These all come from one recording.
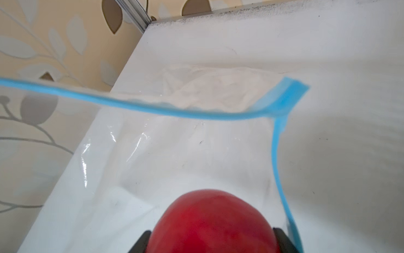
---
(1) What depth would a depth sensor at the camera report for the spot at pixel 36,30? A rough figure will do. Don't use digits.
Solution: Forty-two centimetres
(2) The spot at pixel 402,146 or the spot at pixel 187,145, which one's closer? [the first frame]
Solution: The spot at pixel 402,146
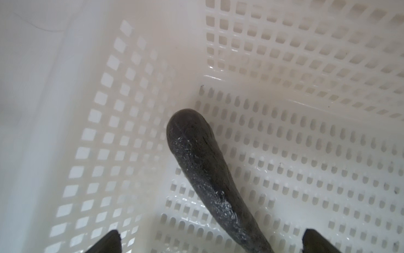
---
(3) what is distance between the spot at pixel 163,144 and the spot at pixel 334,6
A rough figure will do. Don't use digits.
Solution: Sixteen centimetres
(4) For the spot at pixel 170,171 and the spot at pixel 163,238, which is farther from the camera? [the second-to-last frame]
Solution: The spot at pixel 170,171
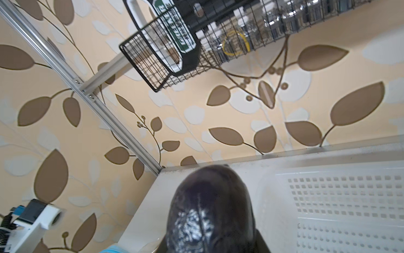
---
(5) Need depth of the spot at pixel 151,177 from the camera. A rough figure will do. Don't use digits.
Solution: Eighty-seven centimetres
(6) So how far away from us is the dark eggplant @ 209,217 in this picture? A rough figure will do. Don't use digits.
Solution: Seven centimetres
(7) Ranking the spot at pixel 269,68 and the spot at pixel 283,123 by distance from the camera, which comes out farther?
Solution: The spot at pixel 283,123
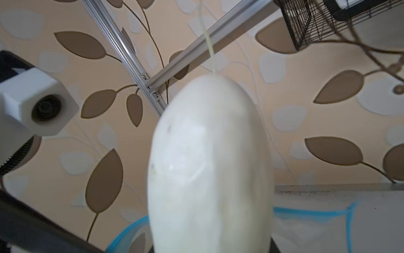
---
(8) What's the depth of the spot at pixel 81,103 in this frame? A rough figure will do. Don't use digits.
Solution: Fifty centimetres
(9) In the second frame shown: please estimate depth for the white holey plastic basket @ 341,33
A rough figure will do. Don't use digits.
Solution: Eleven centimetres
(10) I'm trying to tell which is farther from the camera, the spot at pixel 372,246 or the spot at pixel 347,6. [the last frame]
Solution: The spot at pixel 372,246
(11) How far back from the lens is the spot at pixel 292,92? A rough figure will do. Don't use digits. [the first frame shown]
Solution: Twenty-five centimetres
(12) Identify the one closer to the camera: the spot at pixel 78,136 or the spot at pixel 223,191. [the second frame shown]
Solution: The spot at pixel 78,136
